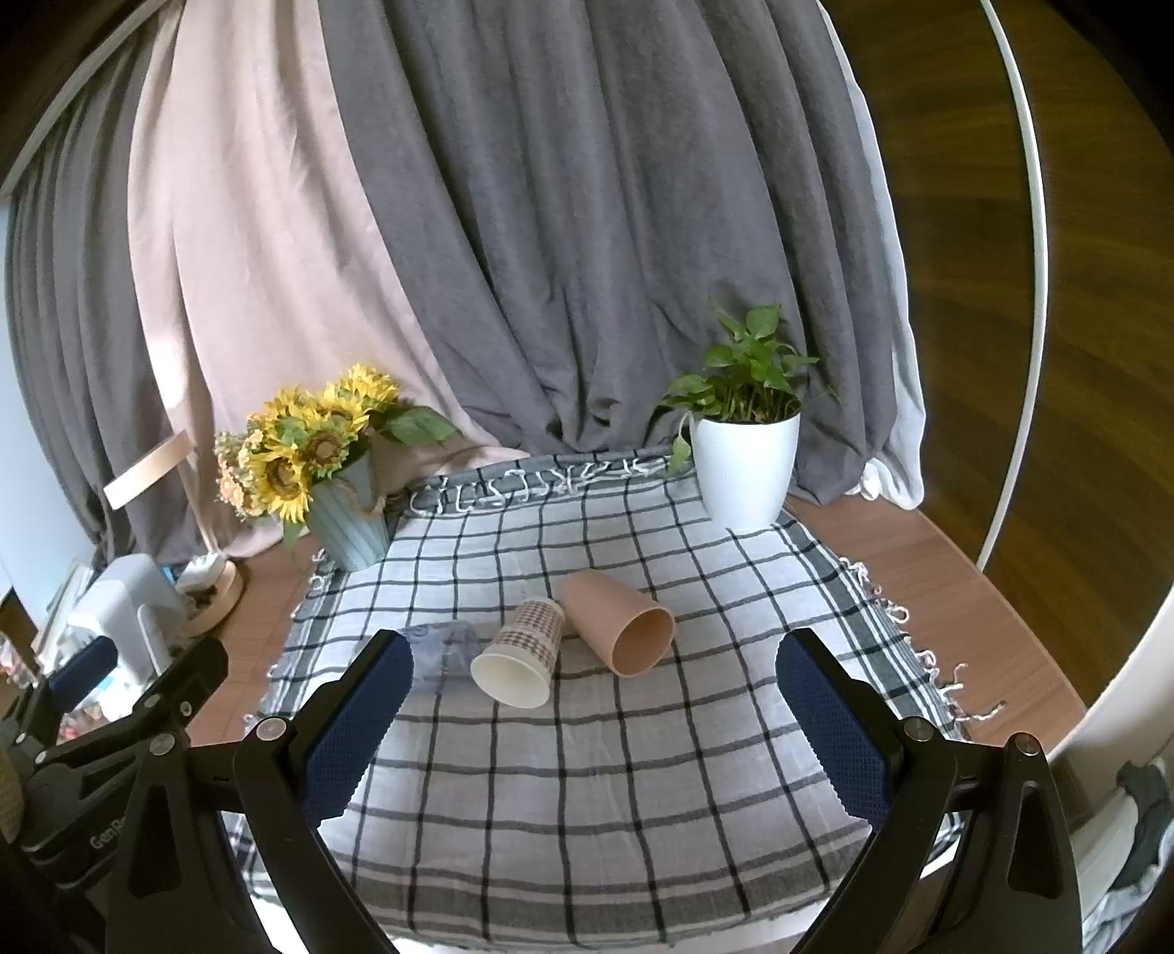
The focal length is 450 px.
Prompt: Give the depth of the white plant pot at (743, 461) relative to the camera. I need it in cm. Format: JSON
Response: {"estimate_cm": 49.6}

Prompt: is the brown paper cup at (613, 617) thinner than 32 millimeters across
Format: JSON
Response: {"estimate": false}

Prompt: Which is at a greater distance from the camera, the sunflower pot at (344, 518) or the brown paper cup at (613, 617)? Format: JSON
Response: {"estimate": "sunflower pot"}

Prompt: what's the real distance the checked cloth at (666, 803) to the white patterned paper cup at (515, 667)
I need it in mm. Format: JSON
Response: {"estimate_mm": 168}

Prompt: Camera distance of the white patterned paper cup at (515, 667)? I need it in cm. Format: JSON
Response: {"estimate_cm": 36.0}

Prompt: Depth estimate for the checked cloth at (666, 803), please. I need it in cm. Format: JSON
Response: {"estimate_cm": 28.5}

